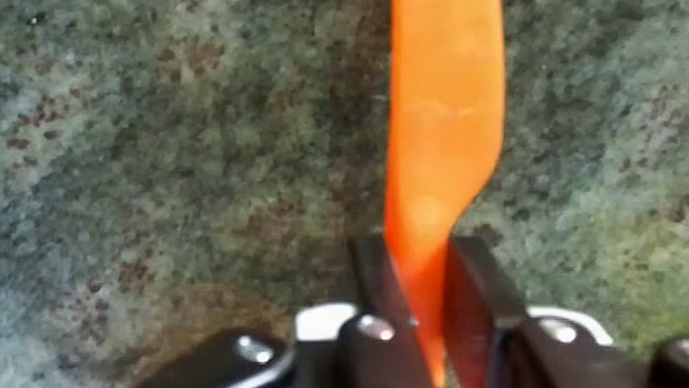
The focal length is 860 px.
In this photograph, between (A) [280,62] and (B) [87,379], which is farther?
(B) [87,379]

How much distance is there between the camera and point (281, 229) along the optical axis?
29.9 cm

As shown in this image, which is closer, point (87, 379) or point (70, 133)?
point (70, 133)

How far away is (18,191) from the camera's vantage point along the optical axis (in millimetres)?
289

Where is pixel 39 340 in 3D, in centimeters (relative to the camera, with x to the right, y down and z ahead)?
(-11.1, 5.3, 30.2)

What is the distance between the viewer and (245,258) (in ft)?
0.986

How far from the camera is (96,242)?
0.969 ft

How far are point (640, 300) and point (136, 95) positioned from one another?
0.622 feet

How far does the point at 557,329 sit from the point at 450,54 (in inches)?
2.17

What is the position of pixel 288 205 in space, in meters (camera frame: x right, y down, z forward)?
(-0.020, 0.004, 0.297)

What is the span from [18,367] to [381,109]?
161mm

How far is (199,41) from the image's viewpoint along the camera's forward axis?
282mm

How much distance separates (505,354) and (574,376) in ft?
0.052

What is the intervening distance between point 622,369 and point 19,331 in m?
0.235

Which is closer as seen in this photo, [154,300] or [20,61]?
[20,61]

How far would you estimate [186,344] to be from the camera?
1.006ft

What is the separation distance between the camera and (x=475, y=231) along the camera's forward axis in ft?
0.998

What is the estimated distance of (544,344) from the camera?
12.7 centimetres

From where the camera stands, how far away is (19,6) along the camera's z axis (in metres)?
0.275

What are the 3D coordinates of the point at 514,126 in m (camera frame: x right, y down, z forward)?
(0.056, -0.023, 0.296)
